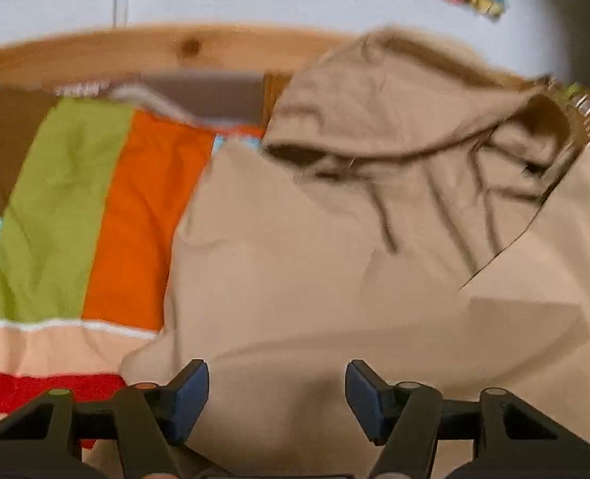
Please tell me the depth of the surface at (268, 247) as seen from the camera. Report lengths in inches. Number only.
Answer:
11.2
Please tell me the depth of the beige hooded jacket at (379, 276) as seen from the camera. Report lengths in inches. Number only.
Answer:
11.1
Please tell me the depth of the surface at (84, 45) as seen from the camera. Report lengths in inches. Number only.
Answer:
14.3
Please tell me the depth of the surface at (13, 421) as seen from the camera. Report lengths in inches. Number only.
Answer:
2.6
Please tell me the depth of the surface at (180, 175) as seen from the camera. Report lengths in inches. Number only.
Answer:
13.8
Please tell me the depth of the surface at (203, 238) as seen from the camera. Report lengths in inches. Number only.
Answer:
10.6
